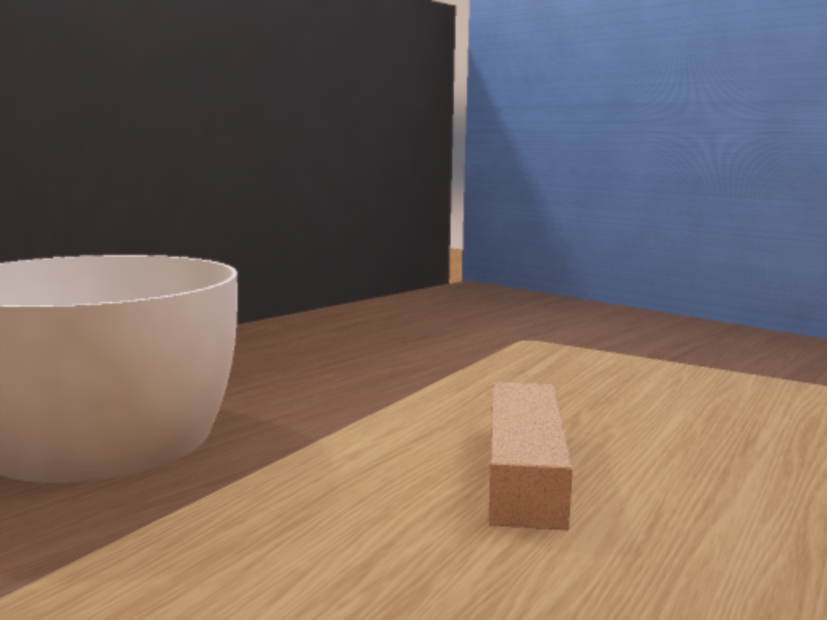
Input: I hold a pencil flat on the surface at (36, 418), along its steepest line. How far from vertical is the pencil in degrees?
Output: About 13°
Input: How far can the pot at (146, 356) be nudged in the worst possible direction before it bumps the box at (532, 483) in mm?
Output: About 178 millimeters
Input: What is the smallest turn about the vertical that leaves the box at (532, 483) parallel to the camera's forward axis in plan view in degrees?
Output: About 6°
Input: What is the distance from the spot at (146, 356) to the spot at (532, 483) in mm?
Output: About 230 millimeters
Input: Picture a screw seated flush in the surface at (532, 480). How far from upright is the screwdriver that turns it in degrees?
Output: About 90°
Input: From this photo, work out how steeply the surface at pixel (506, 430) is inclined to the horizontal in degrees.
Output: About 0°
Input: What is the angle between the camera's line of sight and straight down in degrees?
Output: About 78°
